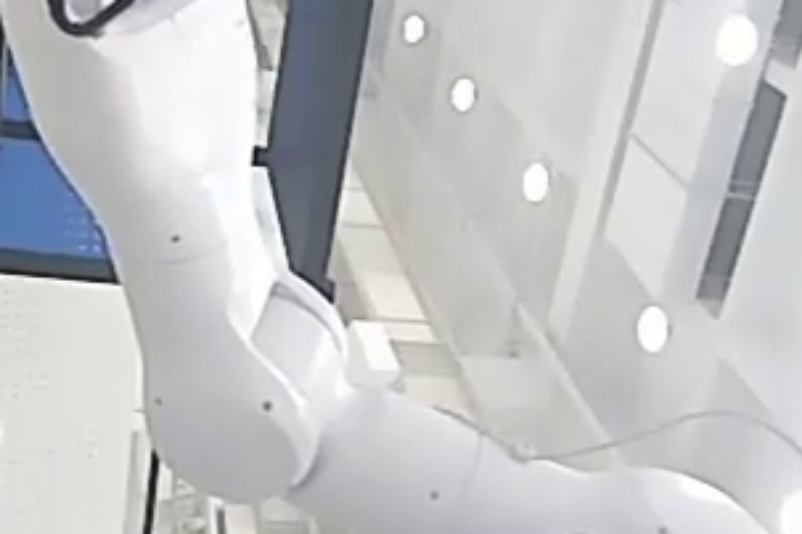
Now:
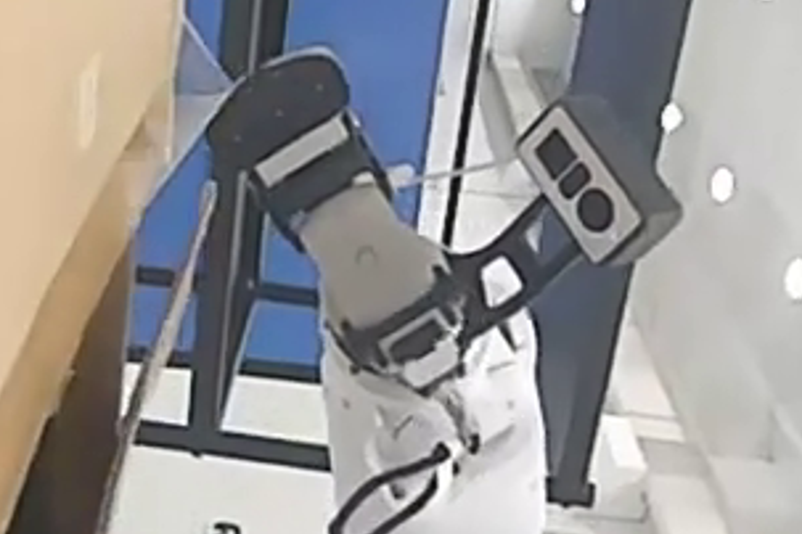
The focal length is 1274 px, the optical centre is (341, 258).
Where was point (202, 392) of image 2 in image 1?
out of view
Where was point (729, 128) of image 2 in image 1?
[469, 38]
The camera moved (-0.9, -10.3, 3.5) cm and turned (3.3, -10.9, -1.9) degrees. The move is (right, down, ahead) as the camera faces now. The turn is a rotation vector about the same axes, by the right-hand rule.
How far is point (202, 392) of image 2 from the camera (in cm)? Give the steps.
Same point in image 1: out of view, so can't triangulate
Depth by eye ≈ 115.6 cm
